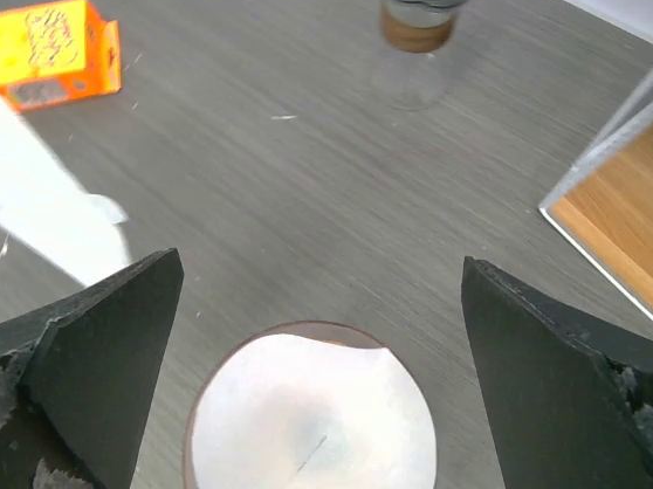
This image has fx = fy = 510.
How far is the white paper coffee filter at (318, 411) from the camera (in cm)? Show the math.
Physical size ≈ 10.7 cm
Endpoints: (196, 411), (428, 411)
Size in the image = 428 - 196 = 232 px
Depth = focal length × physical size / size in the image = 510 × 10.7 / 232 = 23.5 cm
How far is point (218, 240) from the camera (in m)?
0.466
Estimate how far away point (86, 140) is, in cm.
51.7
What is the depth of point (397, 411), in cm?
23.1
